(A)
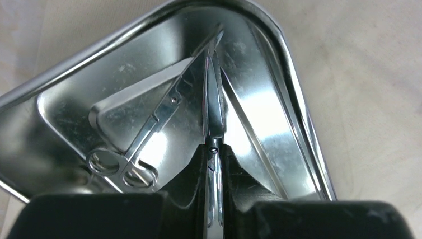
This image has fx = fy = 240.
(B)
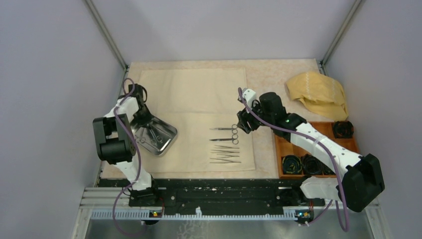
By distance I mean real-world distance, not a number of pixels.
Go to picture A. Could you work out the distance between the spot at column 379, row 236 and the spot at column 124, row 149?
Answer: distance from the spot at column 379, row 236 to the spot at column 124, row 149 is roughly 6.5 inches
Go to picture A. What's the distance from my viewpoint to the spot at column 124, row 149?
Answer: The depth of the spot at column 124, row 149 is 6.7 inches.
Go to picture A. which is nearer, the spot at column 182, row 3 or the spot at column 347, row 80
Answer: Comparing how far the spot at column 182, row 3 and the spot at column 347, row 80 are from the camera, the nearer is the spot at column 182, row 3.
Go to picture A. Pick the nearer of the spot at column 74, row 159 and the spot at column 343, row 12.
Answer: Looking at the spot at column 74, row 159 and the spot at column 343, row 12, what sits nearer the lens is the spot at column 343, row 12.
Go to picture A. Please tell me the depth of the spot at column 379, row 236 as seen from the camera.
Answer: Measured from the camera, the spot at column 379, row 236 is 1.2 inches away.
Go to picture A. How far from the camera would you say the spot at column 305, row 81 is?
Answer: The depth of the spot at column 305, row 81 is 5.4 inches.
